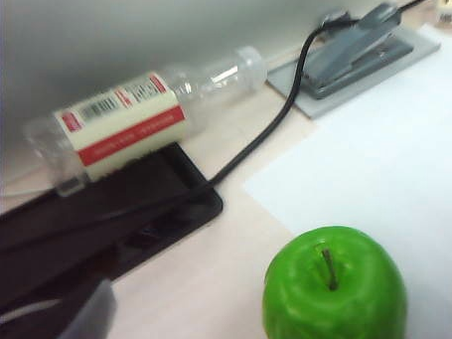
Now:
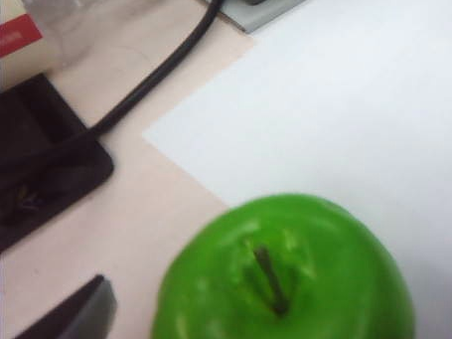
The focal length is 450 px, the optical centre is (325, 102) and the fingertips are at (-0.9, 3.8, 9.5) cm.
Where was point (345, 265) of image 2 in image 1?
[369, 264]
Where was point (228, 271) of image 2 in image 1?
[306, 262]
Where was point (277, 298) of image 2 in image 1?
[331, 279]
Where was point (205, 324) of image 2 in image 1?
[293, 286]
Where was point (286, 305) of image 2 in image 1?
[335, 285]
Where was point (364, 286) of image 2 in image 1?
[378, 276]
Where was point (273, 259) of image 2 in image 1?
[331, 257]
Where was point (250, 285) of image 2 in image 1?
[318, 270]
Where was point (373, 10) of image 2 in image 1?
[402, 108]
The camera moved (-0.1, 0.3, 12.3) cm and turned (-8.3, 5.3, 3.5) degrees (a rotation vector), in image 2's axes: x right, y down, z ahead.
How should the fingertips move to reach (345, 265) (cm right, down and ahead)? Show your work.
Match in image 1: (369, 264)
Lens distortion: small
Corrected for the turn = (369, 264) rotated by (8.3, -5.3, -3.5) degrees = (334, 191)
Parallax in y = 191 - 265 = -74 px
Pixels from centre = 191 - 102 = 89 px
Depth = (focal length * move down - pixels from centre * move ahead) / parallax = (450 * 0.3 - 89 * 12.3) / (-74) = (135 - 1094.7) / (-74) = -959.7 / (-74) = 13.0 cm
Right of the camera = (x - centre x) * depth / focal length = (345 - 325) * 13.0 / 450 = 0.6 cm
Down from the camera = (y - centre y) * depth / focal length = (265 - 102) * 13.0 / 450 = 4.7 cm
From the fingertips = (right, down, depth) - fingertips = (0.6, 4.7, 13.0) - (-0.9, 3.8, 9.5) = (1.5, 0.9, 3.5) cm
Would closing now pinch that exact spot? no
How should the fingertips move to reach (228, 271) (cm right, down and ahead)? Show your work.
Match in image 1: (306, 262)
Lens distortion: small
Corrected for the turn = (306, 262) rotated by (8.3, -5.3, -3.5) degrees = (273, 195)
Parallax in y = 195 - 271 = -76 px
Pixels from centre = 195 - 102 = 93 px
Depth = (focal length * move down - pixels from centre * move ahead) / parallax = (450 * 0.3 - 93 * 12.3) / (-76) = (135 - 1143.9) / (-76) = -1008.9 / (-76) = 13.3 cm
Right of the camera = (x - centre x) * depth / focal length = (228 - 325) * 13.3 / 450 = -2.9 cm
Down from the camera = (y - centre y) * depth / focal length = (271 - 102) * 13.3 / 450 = 5.0 cm
From the fingertips = (right, down, depth) - fingertips = (-2.9, 5.0, 13.3) - (-0.9, 3.8, 9.5) = (-2.0, 1.2, 3.8) cm
Would closing now pinch that exact spot? no
